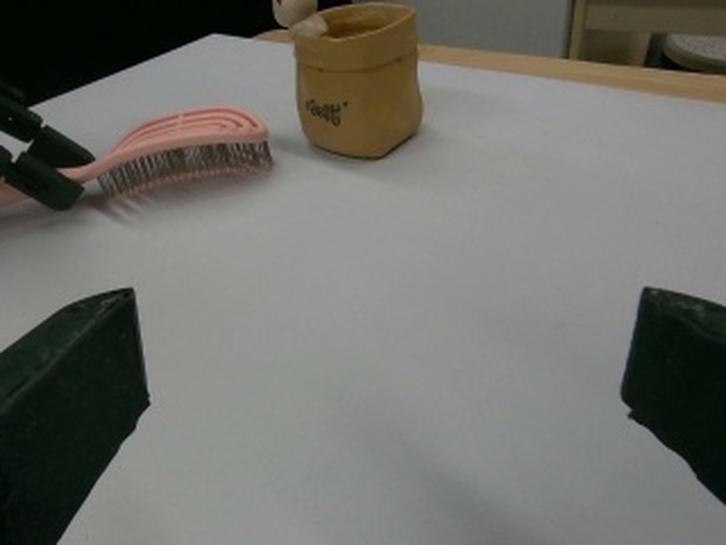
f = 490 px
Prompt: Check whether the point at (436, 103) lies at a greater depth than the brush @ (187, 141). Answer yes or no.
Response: Yes.

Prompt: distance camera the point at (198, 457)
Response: 6.7 inches.

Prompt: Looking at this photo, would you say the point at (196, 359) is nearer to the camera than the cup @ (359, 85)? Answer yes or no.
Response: Yes.

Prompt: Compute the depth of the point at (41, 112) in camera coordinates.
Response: 19.7 inches.

